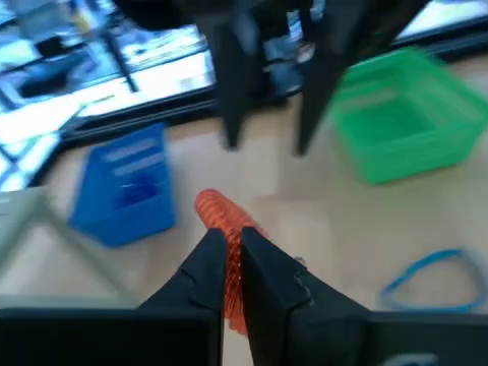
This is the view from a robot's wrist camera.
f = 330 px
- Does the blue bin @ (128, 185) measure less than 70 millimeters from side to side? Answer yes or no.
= No.
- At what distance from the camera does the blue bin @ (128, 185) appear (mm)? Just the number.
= 460
